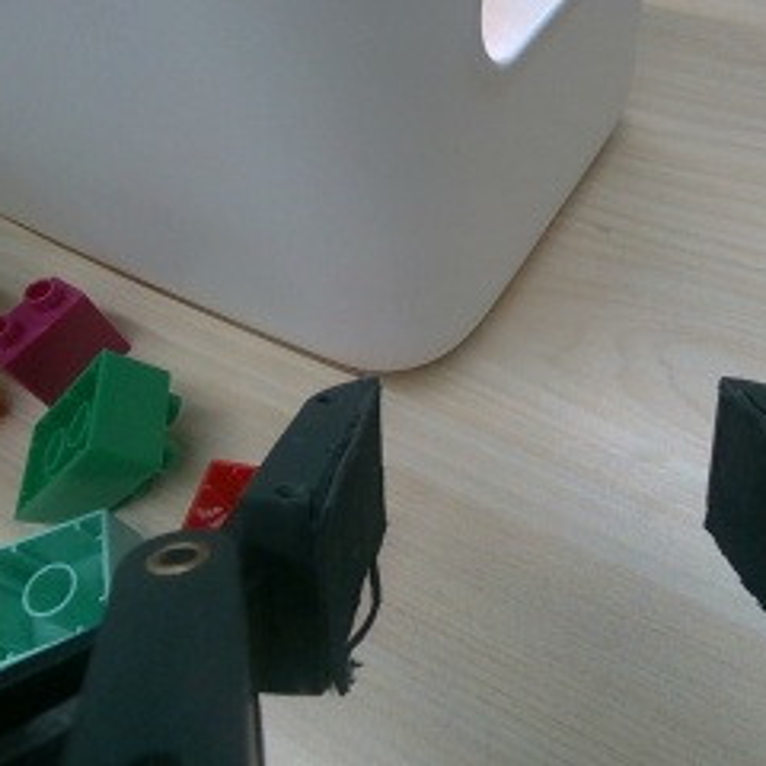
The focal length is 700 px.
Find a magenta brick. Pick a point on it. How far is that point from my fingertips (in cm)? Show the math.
Where the fingertips would meet: pixel (541, 423), depth ≈ 11.2 cm
Magenta brick: pixel (39, 343), depth ≈ 20.7 cm
Ahead = object depth - fingertip depth = 20.7 - 11.2 = 9.5 cm
Right of the fingertips ≈ -14.3 cm
Down from the fingertips ≈ -1.8 cm
Distance = sqrt(ahead^2 + right^2 + down^2) = sqrt(9.5^2 + (-14.3)^2 + (-1.8)^2) = 17.3 cm
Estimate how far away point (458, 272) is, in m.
0.186
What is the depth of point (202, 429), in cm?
21.4
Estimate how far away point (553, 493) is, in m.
0.192
